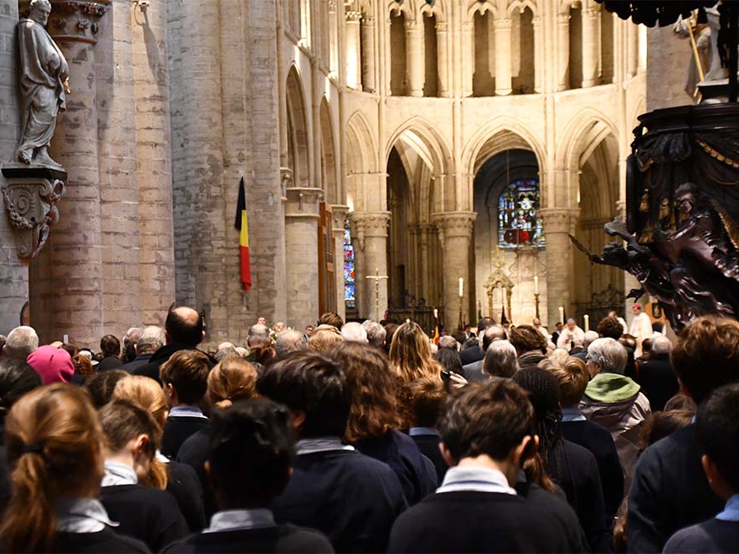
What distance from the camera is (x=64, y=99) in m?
13.2

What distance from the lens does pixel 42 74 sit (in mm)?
12852

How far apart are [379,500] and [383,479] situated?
8cm

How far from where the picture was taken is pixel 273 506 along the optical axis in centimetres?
414

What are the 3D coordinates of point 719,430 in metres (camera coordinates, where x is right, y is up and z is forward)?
(0.98, -0.43, 3.56)

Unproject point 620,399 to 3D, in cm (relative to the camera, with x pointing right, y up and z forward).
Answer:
(153, -75, 775)

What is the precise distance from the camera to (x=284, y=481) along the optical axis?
3263mm

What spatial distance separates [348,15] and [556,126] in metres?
8.18

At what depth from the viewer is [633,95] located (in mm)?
39090

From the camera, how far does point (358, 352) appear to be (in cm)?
509

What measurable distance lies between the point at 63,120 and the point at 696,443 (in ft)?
40.0

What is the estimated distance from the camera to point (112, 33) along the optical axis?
16282mm

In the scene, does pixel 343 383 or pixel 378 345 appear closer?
pixel 343 383

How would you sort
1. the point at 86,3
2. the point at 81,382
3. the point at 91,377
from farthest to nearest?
the point at 86,3 → the point at 81,382 → the point at 91,377

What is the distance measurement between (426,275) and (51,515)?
1764 inches

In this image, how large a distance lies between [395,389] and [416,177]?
4278cm

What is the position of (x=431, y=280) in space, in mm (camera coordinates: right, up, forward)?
(2341, -144, 48007)

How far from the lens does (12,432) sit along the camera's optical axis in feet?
10.8

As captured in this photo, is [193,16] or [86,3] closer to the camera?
[86,3]

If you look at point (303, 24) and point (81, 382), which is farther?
point (303, 24)

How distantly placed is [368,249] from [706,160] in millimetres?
31423

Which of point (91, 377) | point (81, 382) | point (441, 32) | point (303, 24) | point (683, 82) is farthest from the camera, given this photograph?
point (441, 32)

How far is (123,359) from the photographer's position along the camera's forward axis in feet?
40.4
